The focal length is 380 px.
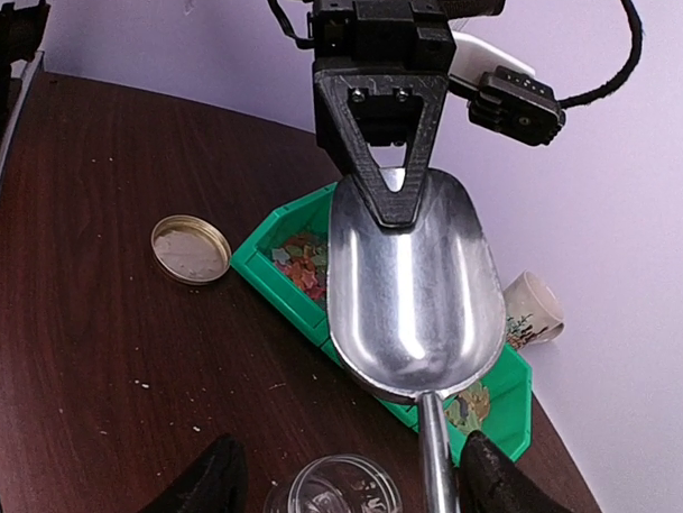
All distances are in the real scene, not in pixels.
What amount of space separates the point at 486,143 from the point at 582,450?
60.8 cm

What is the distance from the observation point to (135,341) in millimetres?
268

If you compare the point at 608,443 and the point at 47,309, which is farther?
the point at 608,443

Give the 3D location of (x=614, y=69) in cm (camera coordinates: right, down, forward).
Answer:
(48.5, -33.1, 49.8)

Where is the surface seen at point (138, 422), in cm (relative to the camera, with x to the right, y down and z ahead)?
(-14.5, 11.9, 22.8)

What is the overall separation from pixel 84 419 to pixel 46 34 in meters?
0.562

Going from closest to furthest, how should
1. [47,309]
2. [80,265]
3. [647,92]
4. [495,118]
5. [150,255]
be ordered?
[495,118] < [47,309] < [80,265] < [150,255] < [647,92]

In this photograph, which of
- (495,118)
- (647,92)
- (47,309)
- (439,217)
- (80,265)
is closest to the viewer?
(439,217)

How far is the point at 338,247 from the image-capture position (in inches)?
5.89

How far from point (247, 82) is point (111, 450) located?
2.110 feet

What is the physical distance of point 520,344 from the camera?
48.3 centimetres

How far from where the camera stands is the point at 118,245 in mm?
316

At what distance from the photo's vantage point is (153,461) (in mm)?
216

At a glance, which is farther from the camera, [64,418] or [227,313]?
[227,313]

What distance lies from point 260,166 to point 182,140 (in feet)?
0.415

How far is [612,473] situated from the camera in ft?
1.532

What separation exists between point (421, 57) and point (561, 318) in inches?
18.06

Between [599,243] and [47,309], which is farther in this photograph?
[599,243]

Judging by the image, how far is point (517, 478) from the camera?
0.065 m

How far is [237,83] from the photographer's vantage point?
2.110 ft

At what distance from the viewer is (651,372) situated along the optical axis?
0.451 metres

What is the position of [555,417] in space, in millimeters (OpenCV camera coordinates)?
(378, 286, 560)

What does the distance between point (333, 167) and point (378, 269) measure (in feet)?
1.892
